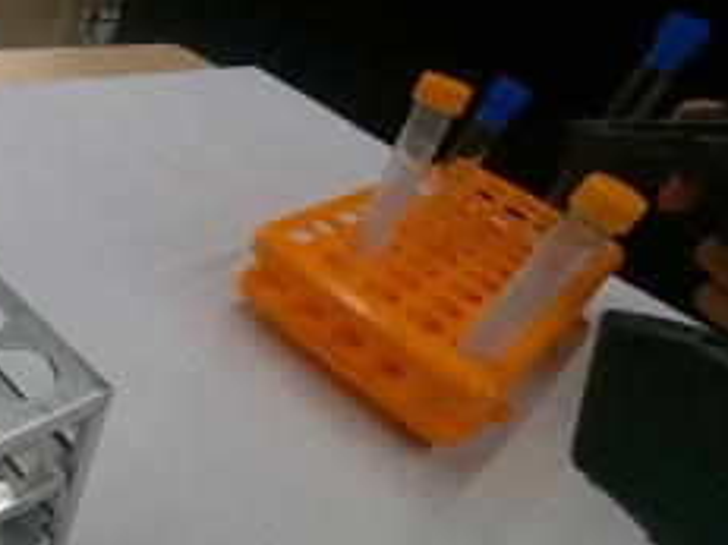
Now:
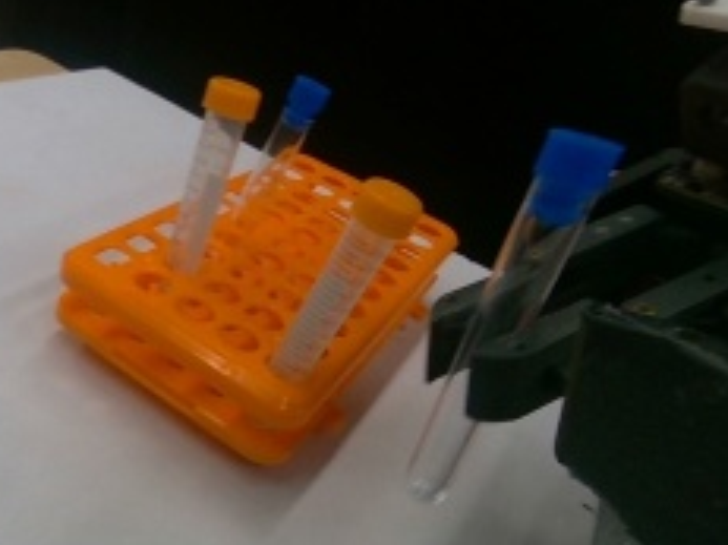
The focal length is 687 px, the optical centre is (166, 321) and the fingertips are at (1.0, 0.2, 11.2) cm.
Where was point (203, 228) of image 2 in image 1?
[390, 216]
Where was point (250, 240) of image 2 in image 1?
[424, 235]
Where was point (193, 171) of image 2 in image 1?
[392, 159]
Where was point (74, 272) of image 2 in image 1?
[265, 246]
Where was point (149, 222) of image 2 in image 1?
[334, 207]
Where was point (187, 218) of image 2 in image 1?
[380, 205]
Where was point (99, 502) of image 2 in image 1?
[283, 459]
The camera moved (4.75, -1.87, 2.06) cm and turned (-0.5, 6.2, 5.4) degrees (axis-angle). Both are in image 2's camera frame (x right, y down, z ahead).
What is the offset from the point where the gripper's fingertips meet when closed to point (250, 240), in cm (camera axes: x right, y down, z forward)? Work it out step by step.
Match in image 1: (424, 235)
Lens distortion: small
Without the rotation = (424, 235) rotated by (0.5, -6.2, -5.4) degrees = (333, 212)
Disparity in x = 333 - 250 = 83 px
Pixels from centre = 333 - 166 = 167 px
Depth = (focal length × move right - pixels from centre × move ahead) / disparity = (687 × 4.75 - 167 × 2.06) / 83 = (3263.25 - 344.02) / 83 = 2919.23 / 83 = 35.2 cm
Right of the camera = (x - centre x) × depth / focal length = (250 - 166) × 35.2 / 687 = 4.3 cm
Down from the camera = (y - centre y) × depth / focal length = (240 - 321) × 35.2 / 687 = -4.2 cm
Offset = (right, down, depth) - fingertips = (4.3, -4.2, 35.2) - (1.0, 0.2, 11.2) = (3.3, -4.4, 24.0) cm
Between the fingers? no
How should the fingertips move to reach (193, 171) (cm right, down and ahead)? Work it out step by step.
Match in image 1: (392, 159)
Lens distortion: small
Without the rotation = (392, 159) rotated by (0.5, -6.2, -5.4) degrees = (297, 141)
Disparity in x = 297 - 193 = 104 px
Pixels from centre = 297 - 166 = 131 px
Depth = (focal length × move right - pixels from centre × move ahead) / disparity = (687 × 4.75 - 131 × 2.06) / 104 = (3263.25 - 269.86) / 104 = 2993.39 / 104 = 28.8 cm
Right of the camera = (x - centre x) × depth / focal length = (193 - 166) × 28.8 / 687 = 1.1 cm
Down from the camera = (y - centre y) × depth / focal length = (171 - 321) × 28.8 / 687 = -6.3 cm
Offset = (right, down, depth) - fingertips = (1.1, -6.3, 28.8) - (1.0, 0.2, 11.2) = (0.1, -6.5, 17.6) cm
Between the fingers? no
